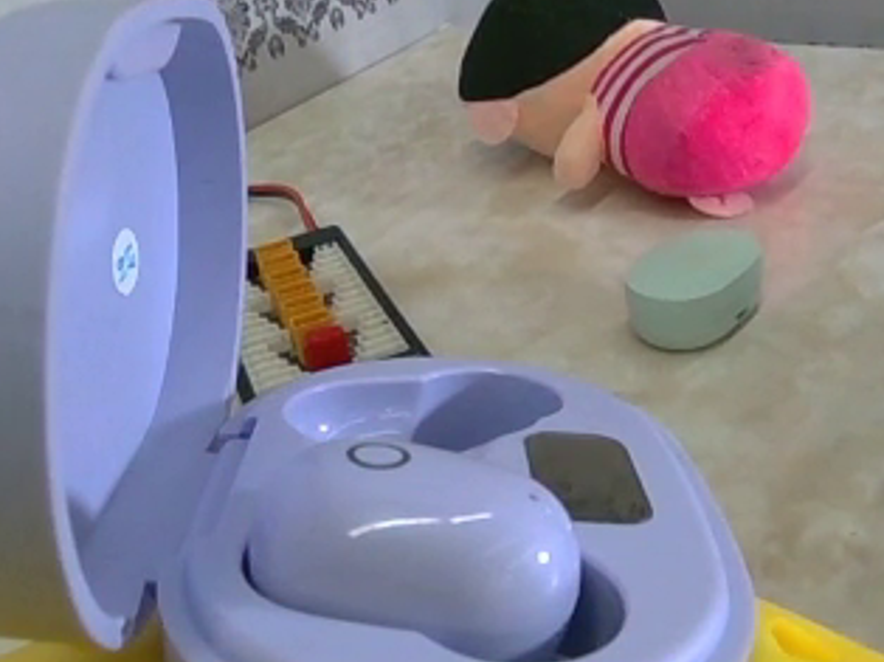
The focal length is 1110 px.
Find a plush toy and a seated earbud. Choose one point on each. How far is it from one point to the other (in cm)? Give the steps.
Plush toy: at (578, 66), depth ~ 52.5 cm
Seated earbud: at (446, 545), depth ~ 6.8 cm
Offset across the image ~ 12.5 cm
Depth offset = 52.5 - 6.8 = 45.7 cm
Total distance = sqrt(offset across the image**2 + depth offset**2) = sqrt(12.5**2 + 45.7**2) = 47.4 cm
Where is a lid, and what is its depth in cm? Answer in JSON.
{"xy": [114, 390], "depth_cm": 9.5}
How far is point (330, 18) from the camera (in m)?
0.740
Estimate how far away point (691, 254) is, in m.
0.415
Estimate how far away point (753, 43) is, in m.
0.498
